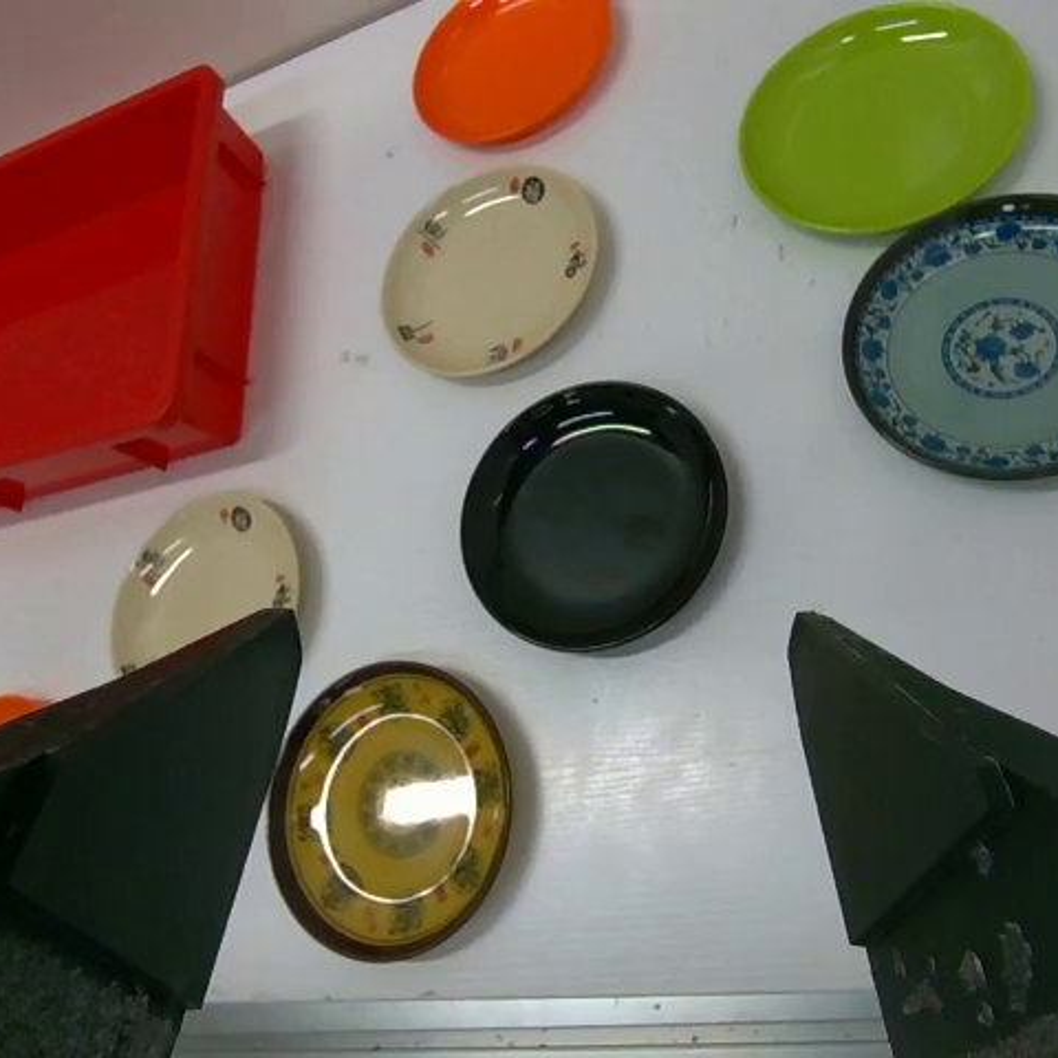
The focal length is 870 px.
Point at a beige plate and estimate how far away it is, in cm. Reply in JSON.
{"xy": [492, 265], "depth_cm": 55.7}
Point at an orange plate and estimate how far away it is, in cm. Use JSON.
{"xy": [505, 65], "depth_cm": 60.1}
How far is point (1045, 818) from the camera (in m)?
0.070
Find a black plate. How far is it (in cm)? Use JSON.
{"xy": [600, 497], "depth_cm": 47.1}
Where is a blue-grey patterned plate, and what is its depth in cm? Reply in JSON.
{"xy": [1021, 340], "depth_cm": 41.4}
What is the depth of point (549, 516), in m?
0.479
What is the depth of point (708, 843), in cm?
40.1
